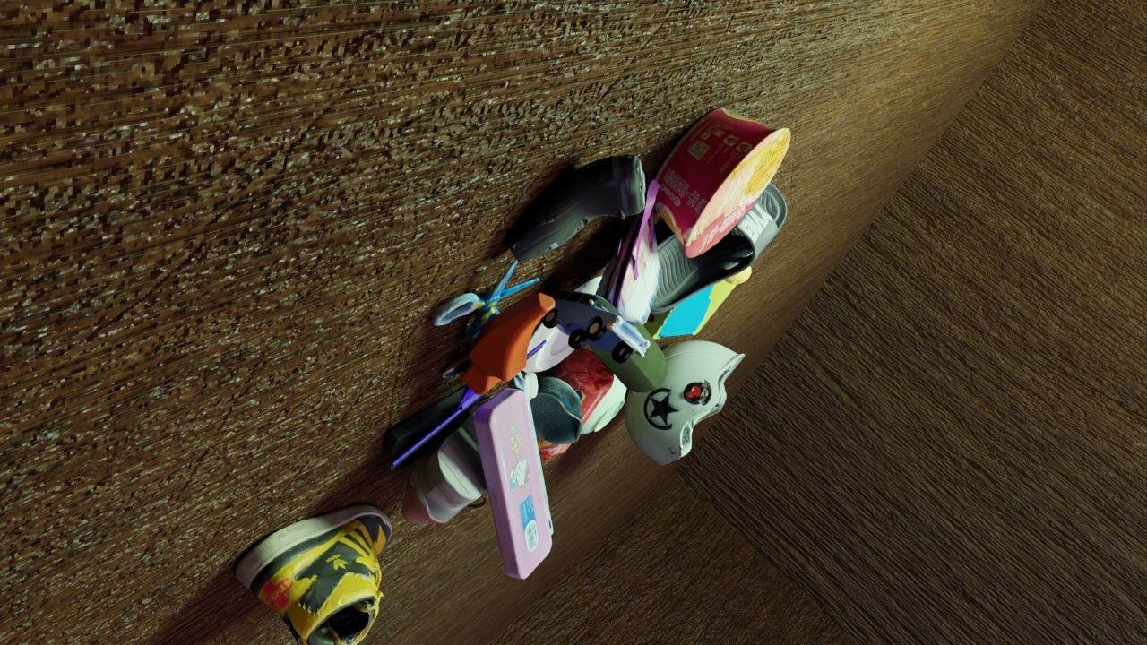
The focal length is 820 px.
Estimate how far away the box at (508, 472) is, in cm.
93.7
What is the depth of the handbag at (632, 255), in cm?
91.0
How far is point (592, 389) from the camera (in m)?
1.115
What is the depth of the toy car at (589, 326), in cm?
87.3
